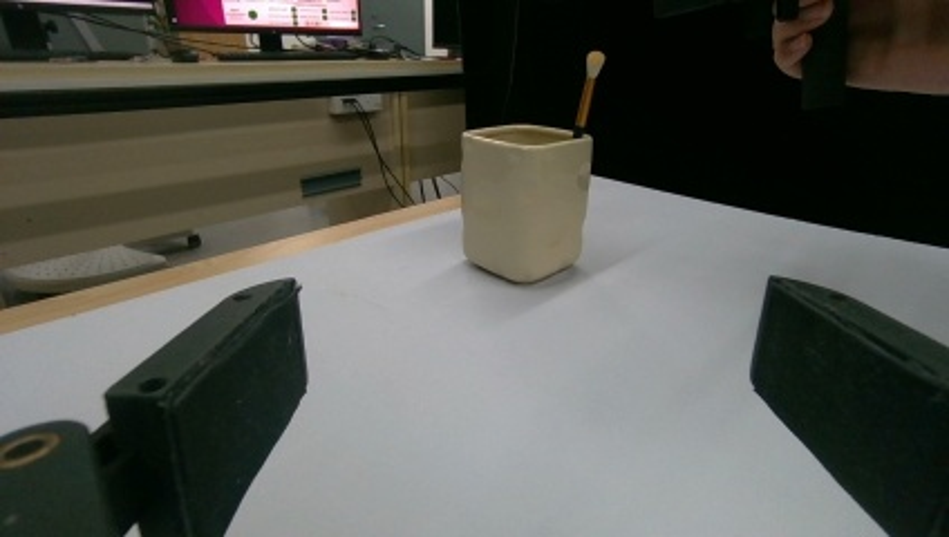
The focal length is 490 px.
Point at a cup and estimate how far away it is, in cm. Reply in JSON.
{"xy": [524, 162], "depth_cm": 33.2}
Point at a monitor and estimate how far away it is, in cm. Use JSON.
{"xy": [285, 21], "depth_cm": 159.2}
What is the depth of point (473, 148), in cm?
35.6
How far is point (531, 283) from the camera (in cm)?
38.2
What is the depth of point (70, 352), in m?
0.29
